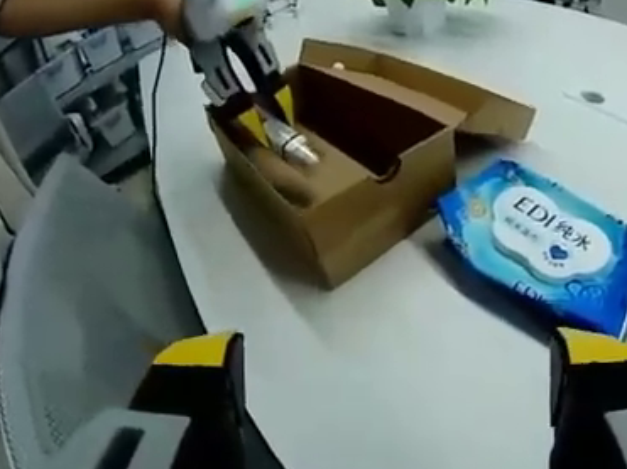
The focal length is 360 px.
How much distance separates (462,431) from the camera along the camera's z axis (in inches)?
7.81

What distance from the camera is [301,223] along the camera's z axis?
0.826 ft

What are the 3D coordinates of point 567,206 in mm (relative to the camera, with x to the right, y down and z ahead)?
(210, -18, 243)

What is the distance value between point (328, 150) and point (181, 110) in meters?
0.44

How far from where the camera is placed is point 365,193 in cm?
26.2

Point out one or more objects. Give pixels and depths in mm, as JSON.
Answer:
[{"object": "wipes pack", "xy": [546, 230], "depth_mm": 237}, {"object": "table", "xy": [411, 373], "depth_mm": 239}, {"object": "shoe box", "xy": [360, 162], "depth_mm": 417}]

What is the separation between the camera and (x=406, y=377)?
0.781ft

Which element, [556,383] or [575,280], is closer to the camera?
[556,383]

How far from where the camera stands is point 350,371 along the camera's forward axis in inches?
10.00

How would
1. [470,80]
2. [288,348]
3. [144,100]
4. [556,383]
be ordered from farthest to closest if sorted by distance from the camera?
[144,100], [470,80], [288,348], [556,383]

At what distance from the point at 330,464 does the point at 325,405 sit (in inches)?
1.82

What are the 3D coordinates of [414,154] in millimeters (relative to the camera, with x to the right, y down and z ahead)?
(80, -63, 269)

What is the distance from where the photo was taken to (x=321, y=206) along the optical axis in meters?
0.25

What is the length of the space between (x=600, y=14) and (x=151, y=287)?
3393mm

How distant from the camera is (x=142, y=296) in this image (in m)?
0.34

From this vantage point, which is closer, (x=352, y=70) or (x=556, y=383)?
(x=556, y=383)

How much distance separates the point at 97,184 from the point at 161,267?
0.12 metres

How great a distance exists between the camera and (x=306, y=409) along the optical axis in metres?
0.24
